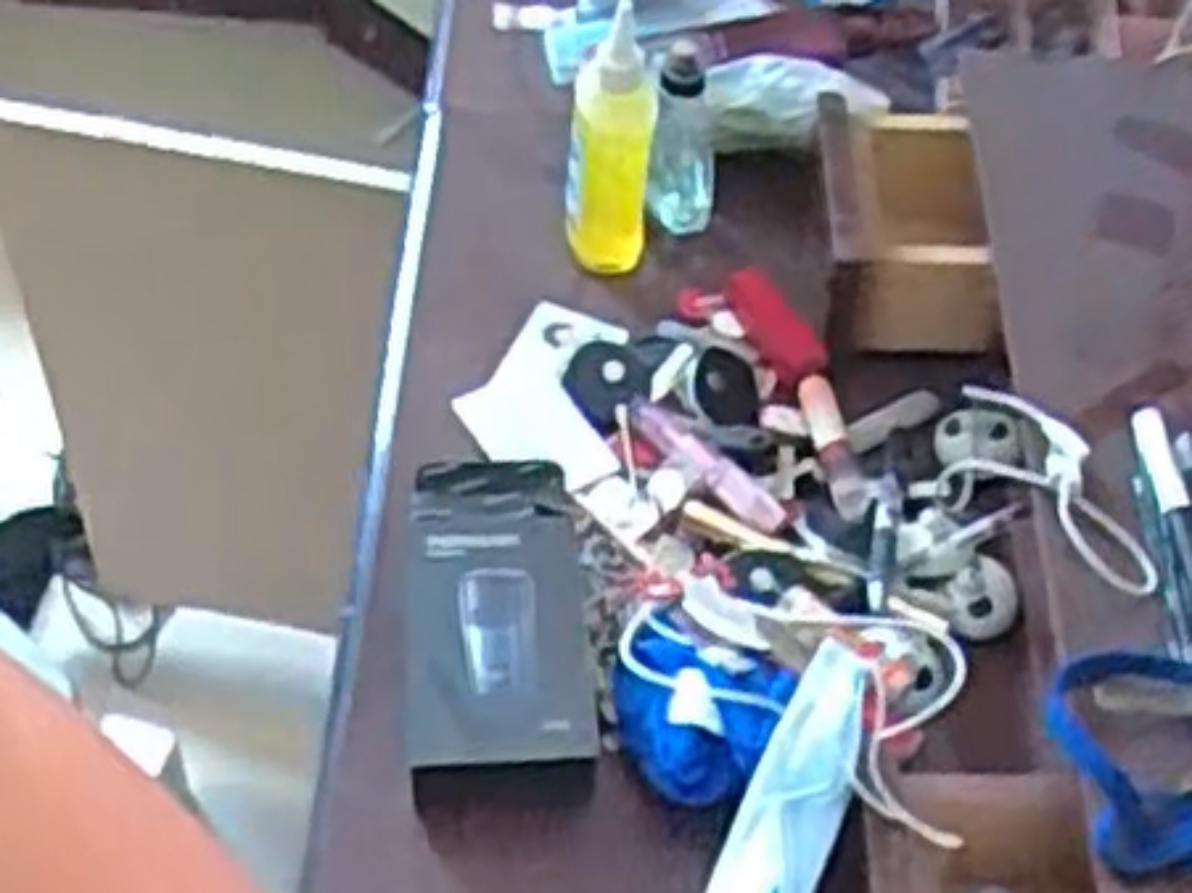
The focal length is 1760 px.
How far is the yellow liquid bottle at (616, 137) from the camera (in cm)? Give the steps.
Opposite edges: (623, 0), (601, 276)
Physical span ≈ 15.2 cm
Span in the image = √((623 - 601)² + (276 - 0)²) = 277 px
Distance from the camera = focal length × physical span / span in the image = 1760 × 15.2 / 277 = 96.6 cm
